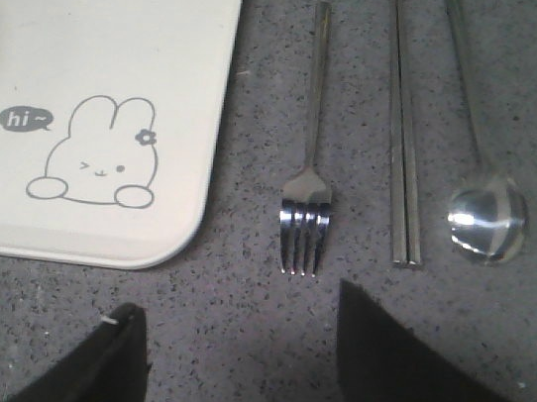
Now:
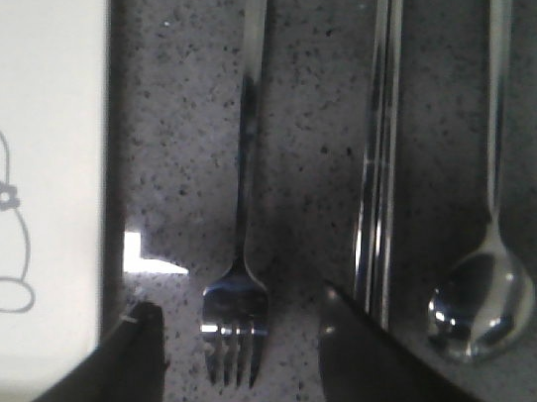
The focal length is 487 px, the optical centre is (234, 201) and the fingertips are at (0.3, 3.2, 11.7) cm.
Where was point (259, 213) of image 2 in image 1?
[320, 157]
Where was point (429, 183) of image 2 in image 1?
[437, 145]
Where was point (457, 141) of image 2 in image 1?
[451, 123]
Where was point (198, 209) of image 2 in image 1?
[277, 154]
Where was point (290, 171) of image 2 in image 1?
[341, 135]
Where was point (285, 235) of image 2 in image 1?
[339, 172]
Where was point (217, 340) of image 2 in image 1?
[290, 227]
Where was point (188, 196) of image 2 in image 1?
[270, 146]
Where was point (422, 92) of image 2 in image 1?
[424, 97]
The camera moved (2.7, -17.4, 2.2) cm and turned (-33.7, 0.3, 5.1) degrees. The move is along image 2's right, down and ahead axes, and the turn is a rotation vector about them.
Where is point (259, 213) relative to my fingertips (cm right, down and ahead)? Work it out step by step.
In image 1: (320, 157)
Lens distortion: small
Without the rotation = (320, 157) rotated by (33.7, -0.3, -5.1) degrees = (320, -202)
Parallax in y = -202 - 213 = -415 px
Pixels from centre = -202 - 201 = -403 px
Depth = (focal length * move down - pixels from centre * move ahead) / parallax = (487 * (-17.4) - (-403) * 2.2) / (-415) = (-8473.8 - (-886.6)) / (-415) = -7587.2 / (-415) = 18.3 cm
Right of the camera = (x - centre x) * depth / focal length = (259 - 234) * 18.3 / 487 = 0.9 cm
Down from the camera = (y - centre y) * depth / focal length = (213 - 201) * 18.3 / 487 = 0.5 cm
From the fingertips = (right, down, depth) - fingertips = (0.9, 0.5, 18.3) - (0.3, 3.2, 11.7) = (0.6, -2.7, 6.6) cm
Would the fingertips close on that exact spot? no
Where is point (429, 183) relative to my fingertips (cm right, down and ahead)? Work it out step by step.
In image 1: (437, 145)
Lens distortion: small
Without the rotation = (437, 145) rotated by (33.7, -0.3, -5.1) degrees = (475, -238)
Parallax in y = -238 - 183 = -421 px
Pixels from centre = -238 - 201 = -439 px
Depth = (focal length * move down - pixels from centre * move ahead) / parallax = (487 * (-17.4) - (-439) * 2.2) / (-421) = (-8473.8 - (-965.8)) / (-421) = -7508 / (-421) = 17.8 cm
Right of the camera = (x - centre x) * depth / focal length = (429 - 234) * 17.8 / 487 = 7.1 cm
Down from the camera = (y - centre y) * depth / focal length = (183 - 201) * 17.8 / 487 = -0.7 cm
From the fingertips = (right, down, depth) - fingertips = (7.1, -0.7, 17.8) - (0.3, 3.2, 11.7) = (6.8, -3.9, 6.1) cm
Would the fingertips close on that exact spot? no
